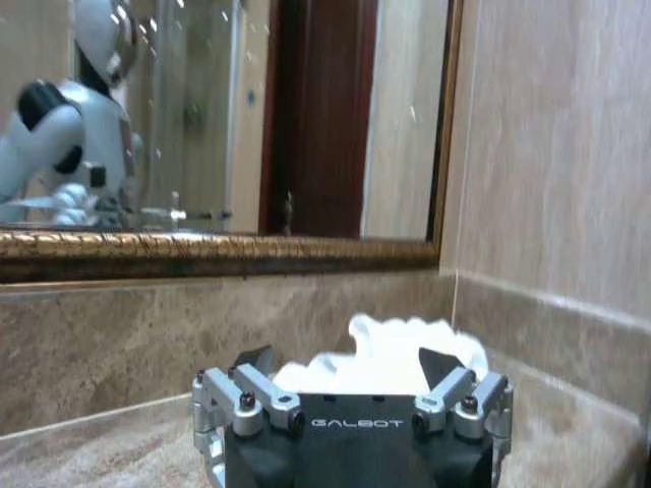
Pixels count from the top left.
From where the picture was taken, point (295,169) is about 64.0 in away.
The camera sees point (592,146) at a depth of 24.9 in.
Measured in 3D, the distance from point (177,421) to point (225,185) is 69.3 in.
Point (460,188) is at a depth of 33.2 in.
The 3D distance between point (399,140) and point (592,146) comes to 19.4 in.
